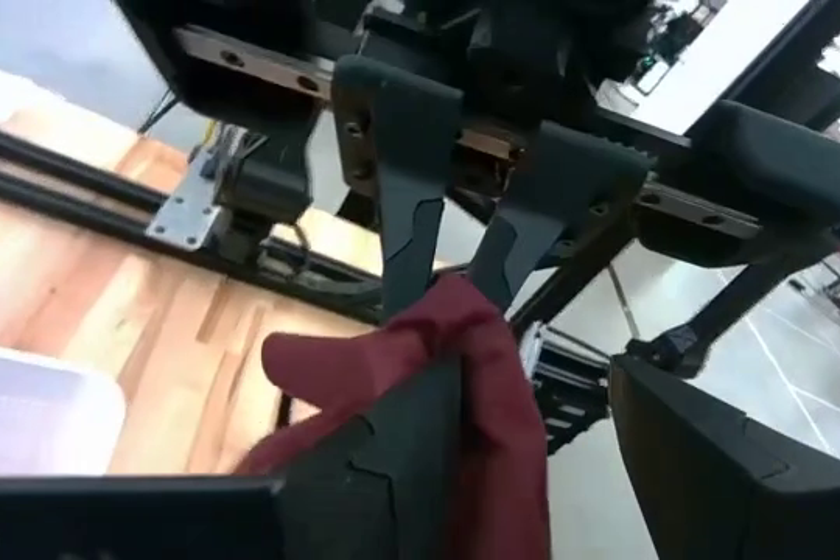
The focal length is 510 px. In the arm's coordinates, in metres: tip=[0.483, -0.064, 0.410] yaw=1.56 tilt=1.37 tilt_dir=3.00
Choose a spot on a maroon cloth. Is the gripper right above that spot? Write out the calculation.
Maroon cloth: at (498, 374)
Where the gripper would land: (531, 378)
Offset right in the picture ≈ -0.009 m
Offset up in the picture ≈ -0.003 m
Picture right, in the arm's axes = (cos(yaw), sin(yaw)) = (cos(1.56), sin(1.56)) = (0.011, 1.000)
Picture up, in the arm's axes = (-sin(yaw), cos(yaw)) = (-1.000, 0.011)
Move = offset right · picture right + offset up · picture up = -0.009 · (0.011, 1.000) + (-0.003) · (-1.000, 0.011) = (0.003, -0.009) m
Target = tip + move = (0.483, -0.064) + (0.003, -0.009) = (0.486, -0.073) m
Length of the move = √(0.003² + (-0.009)²) = 0.009 m
Lined up (within 0.02 m)? 0.009 < 0.02, so yes
